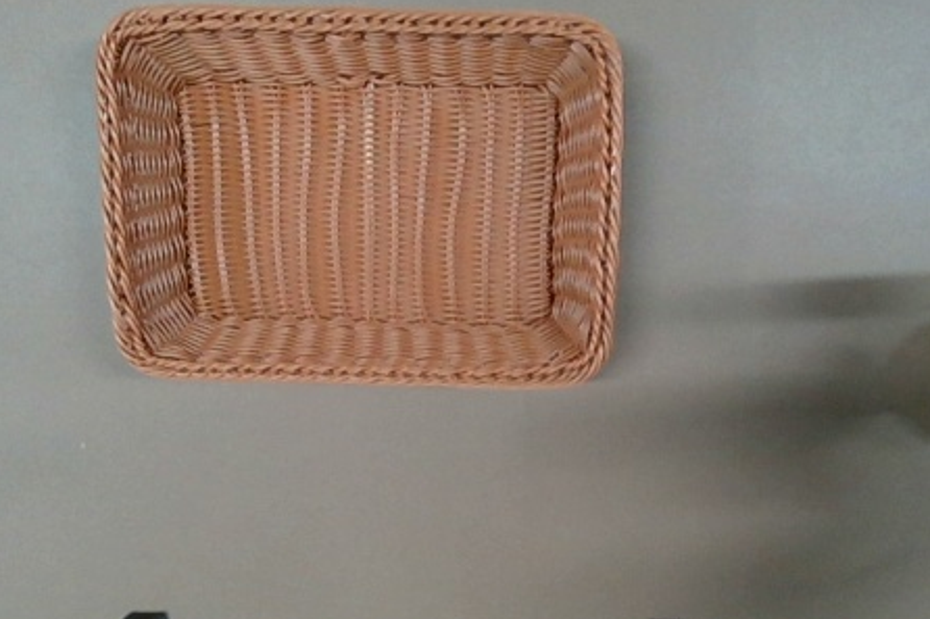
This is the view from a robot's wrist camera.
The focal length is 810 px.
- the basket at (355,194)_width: 24.4cm
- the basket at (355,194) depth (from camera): 59.9cm
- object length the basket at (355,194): 34.5cm
